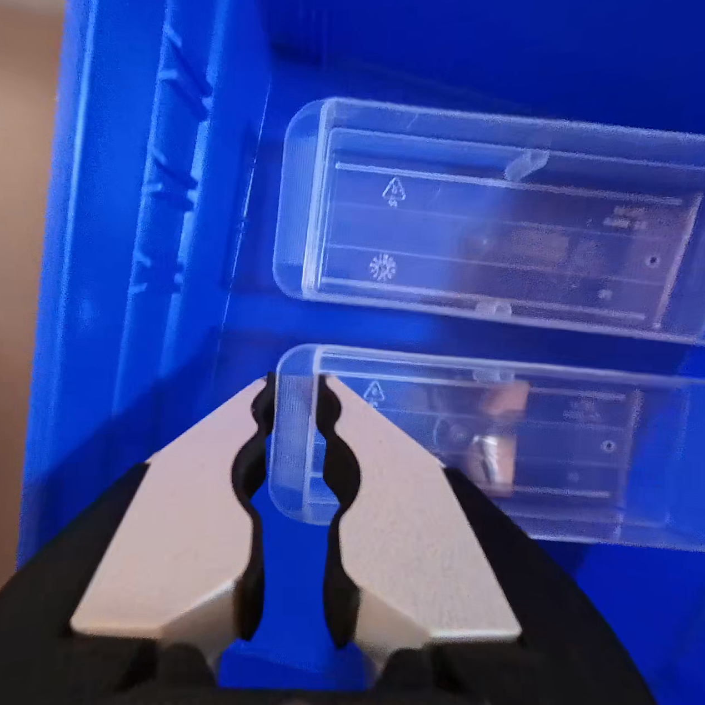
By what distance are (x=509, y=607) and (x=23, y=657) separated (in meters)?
0.069

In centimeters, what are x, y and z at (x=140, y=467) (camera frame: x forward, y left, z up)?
(8.6, 4.4, -2.4)

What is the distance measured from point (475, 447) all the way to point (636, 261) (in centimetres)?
8.8

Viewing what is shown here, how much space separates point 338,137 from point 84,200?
0.101m

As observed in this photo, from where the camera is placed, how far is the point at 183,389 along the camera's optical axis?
0.155 meters

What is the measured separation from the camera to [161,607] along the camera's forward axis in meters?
0.058

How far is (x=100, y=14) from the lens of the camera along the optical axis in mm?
83

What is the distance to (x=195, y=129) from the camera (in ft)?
0.415

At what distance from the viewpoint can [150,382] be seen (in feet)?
0.422

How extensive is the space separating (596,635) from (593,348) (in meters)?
0.148

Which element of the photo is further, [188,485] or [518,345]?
[518,345]

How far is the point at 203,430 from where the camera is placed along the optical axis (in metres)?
0.099

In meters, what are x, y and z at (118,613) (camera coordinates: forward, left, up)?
(0.057, 0.034, -0.038)

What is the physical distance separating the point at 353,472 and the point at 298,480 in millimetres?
49

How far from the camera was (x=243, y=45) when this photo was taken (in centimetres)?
14.4

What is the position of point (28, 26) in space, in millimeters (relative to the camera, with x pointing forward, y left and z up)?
(170, 120, 117)

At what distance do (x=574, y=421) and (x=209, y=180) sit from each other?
152mm

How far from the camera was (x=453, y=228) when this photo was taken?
180mm

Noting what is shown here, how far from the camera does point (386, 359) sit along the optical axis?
16.2cm
